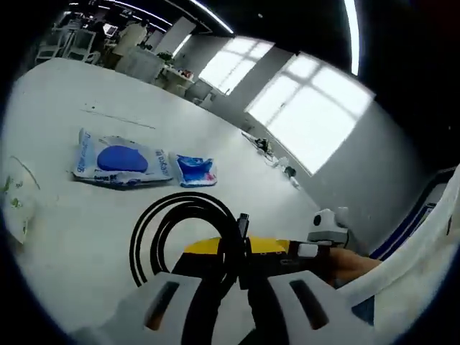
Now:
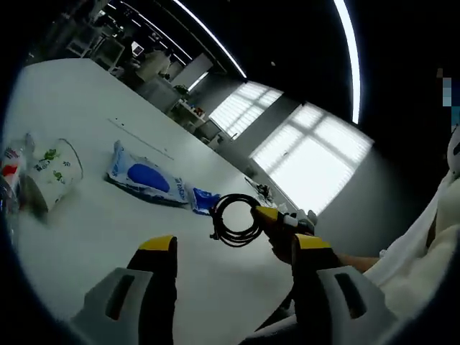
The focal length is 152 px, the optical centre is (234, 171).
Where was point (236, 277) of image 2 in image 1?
hidden
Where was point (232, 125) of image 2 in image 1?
[224, 81]
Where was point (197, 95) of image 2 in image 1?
[183, 58]
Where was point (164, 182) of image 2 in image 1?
[141, 160]
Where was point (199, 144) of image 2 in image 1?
[189, 106]
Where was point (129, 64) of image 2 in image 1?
[104, 45]
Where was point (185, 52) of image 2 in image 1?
[163, 19]
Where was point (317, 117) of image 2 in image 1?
[313, 67]
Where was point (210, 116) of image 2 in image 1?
[199, 76]
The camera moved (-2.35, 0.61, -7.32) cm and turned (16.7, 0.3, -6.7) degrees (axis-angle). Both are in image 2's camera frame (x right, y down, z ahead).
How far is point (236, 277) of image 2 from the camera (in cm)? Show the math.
Match in image 1: hidden, so can't triangulate
Estimated depth ~ 28.3 cm
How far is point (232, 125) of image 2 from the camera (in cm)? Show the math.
Match in image 1: (224, 81)
Lens distortion: too large to triangulate
Estimated depth ~ 386.1 cm
